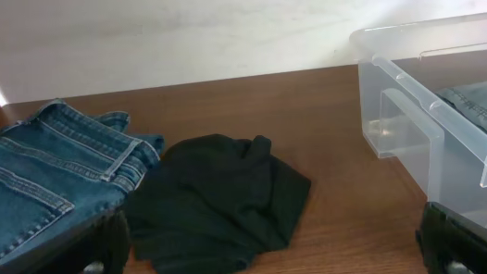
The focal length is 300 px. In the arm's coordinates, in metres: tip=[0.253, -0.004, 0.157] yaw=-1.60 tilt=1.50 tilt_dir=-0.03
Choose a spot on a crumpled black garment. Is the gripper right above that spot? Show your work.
Crumpled black garment: at (219, 205)
Going straight down, the gripper lands: below the image
Offset right in the image ≈ -0.067 m
Offset up in the image ≈ 0.141 m
Image right, in the arm's axes = (cos(yaw), sin(yaw)) = (cos(-1.60), sin(-1.60)) = (-0.029, -1.000)
Image up, in the arm's axes = (-sin(yaw), cos(yaw)) = (1.000, -0.029)
Move = offset right · image right + offset up · image up = -0.067 · (-0.029, -1.000) + 0.141 · (1.000, -0.029) = (0.143, 0.063) m
New position = tip + move = (0.253, -0.004) + (0.143, 0.063) = (0.396, 0.059) m
Distance to move = √(0.143² + 0.063²) = 0.156 m
Lined up (within 0.02 m)? 0.156 ≥ 0.02, so no
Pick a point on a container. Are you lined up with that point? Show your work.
Container: at (443, 122)
Going straight down, the gripper lands: below the image
Offset right in the image ≈ 0.111 m
Offset up in the image ≈ 0.107 m
Image right, in the arm's axes = (cos(yaw), sin(yaw)) = (cos(-1.60), sin(-1.60)) = (-0.029, -1.000)
Image up, in the arm's axes = (-sin(yaw), cos(yaw)) = (1.000, -0.029)
Move = offset right · image right + offset up · image up = 0.111 · (-0.029, -1.000) + 0.107 · (1.000, -0.029) = (0.104, -0.114) m
New position = tip + move = (0.253, -0.004) + (0.104, -0.114) = (0.357, -0.118) m
Distance to move = √(0.104² + (-0.114)²) = 0.154 m
Lined up (within 0.02 m)? 0.154 ≥ 0.02, so no
